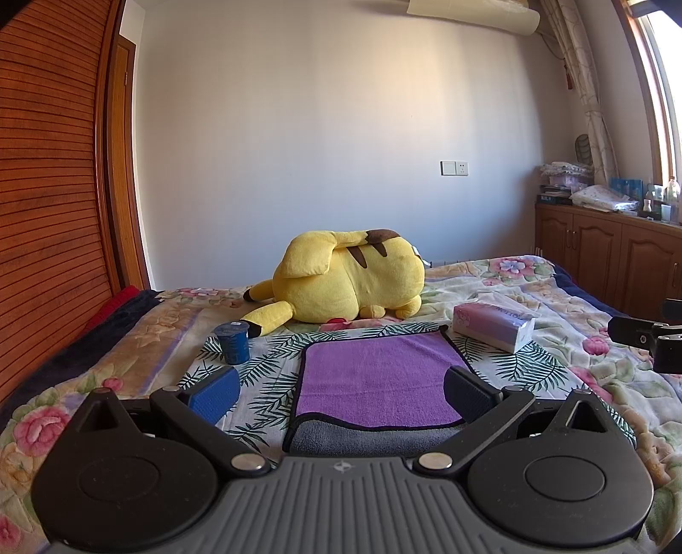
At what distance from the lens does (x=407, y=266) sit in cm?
77.2

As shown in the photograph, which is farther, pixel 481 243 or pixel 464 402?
pixel 481 243

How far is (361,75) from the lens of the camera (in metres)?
1.491

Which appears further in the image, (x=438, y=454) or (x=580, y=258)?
(x=580, y=258)

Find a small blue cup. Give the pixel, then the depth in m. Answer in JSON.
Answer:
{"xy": [232, 343], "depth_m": 0.549}

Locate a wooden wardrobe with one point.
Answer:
(47, 192)

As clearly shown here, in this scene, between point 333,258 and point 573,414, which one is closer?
point 573,414

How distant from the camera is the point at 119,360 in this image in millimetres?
543

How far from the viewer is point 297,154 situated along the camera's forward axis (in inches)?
63.96

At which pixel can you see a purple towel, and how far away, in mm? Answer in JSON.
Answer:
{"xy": [377, 377], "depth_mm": 496}

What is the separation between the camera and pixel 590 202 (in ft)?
4.082

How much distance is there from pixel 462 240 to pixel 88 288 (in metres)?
1.856

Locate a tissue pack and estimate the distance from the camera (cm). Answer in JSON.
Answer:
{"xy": [495, 326], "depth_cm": 55.1}

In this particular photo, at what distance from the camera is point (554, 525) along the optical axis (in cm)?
3.5

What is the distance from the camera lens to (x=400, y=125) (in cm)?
159.6

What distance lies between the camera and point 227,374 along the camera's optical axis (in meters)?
0.127

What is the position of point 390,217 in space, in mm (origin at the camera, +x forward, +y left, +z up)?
(1759, -261, 443)

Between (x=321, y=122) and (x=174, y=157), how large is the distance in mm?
888

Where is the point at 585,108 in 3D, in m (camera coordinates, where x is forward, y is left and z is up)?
(1.233, -1.452, 1.129)

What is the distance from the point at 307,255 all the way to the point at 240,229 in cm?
116.4

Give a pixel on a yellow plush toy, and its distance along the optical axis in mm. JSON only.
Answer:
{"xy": [345, 281], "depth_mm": 767}

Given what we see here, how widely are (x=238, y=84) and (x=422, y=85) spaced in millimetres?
1067
